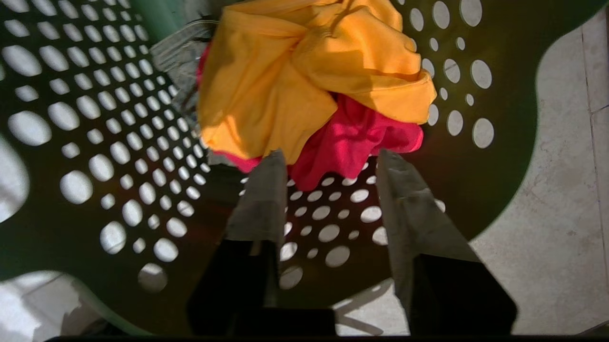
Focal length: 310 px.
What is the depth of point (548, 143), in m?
0.585
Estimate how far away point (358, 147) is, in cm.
28.6
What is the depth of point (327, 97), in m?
0.273
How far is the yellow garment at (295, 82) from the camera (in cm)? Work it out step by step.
Physical size ≈ 20.0 cm
Edge pixels: (201, 82), (431, 82)
Apparent size = 431 - 201 = 230 px
Distance = focal length · physical size / apparent size = 310 · 20.0 / 230 = 27.0 cm
